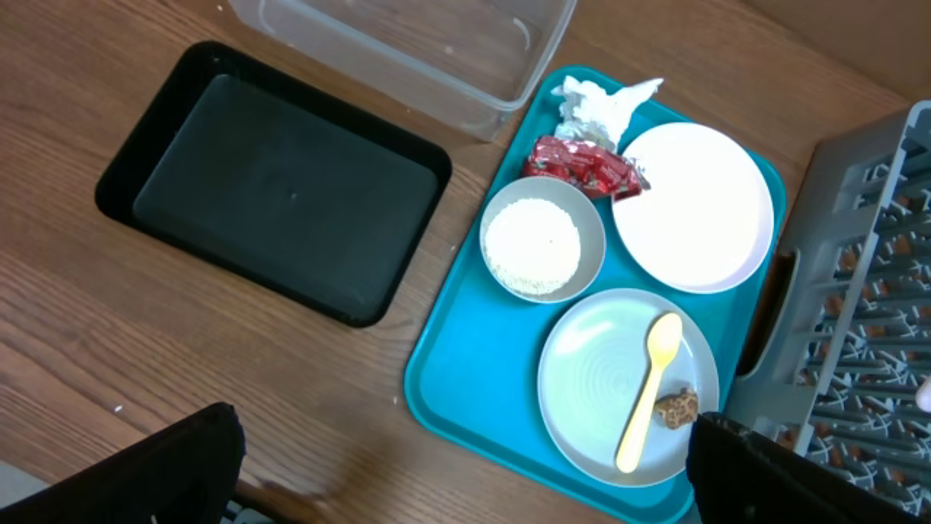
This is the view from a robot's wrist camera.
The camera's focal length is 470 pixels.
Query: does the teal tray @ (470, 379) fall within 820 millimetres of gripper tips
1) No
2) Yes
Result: 2
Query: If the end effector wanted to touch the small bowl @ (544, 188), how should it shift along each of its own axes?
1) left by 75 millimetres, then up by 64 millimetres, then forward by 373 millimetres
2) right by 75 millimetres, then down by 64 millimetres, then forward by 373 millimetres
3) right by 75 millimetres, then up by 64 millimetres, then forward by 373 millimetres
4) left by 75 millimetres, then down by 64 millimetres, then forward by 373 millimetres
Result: 2
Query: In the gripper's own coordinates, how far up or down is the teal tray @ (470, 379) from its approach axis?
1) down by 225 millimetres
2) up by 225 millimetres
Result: 1
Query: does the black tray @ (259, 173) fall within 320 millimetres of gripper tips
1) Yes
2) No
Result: 2
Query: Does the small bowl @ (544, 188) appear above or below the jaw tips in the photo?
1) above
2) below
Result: 1
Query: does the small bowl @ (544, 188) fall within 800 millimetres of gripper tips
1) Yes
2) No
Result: 1
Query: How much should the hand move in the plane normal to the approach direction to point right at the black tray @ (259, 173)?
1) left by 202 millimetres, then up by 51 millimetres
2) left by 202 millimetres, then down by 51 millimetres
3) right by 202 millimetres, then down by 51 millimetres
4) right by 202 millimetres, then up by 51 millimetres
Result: 2
